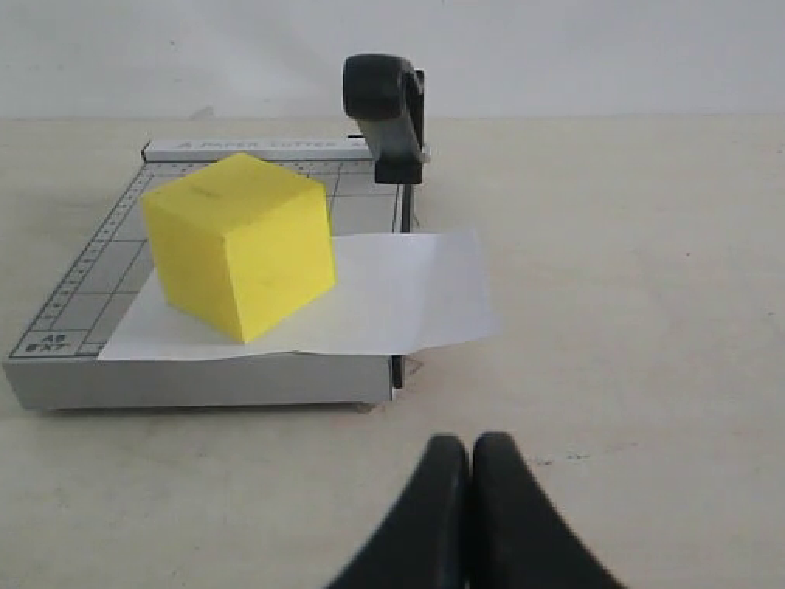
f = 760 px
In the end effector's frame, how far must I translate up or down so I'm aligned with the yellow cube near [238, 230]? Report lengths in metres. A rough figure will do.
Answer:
0.02 m down.
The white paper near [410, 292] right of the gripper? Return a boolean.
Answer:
False
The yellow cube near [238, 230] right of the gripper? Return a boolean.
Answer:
False
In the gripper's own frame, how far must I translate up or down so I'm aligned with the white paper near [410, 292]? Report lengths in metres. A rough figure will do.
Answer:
0.07 m down.
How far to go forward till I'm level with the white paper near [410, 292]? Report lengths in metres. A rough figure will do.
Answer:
Approximately 0.27 m.
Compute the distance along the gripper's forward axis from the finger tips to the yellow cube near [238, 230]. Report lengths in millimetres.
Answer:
Approximately 223 mm.
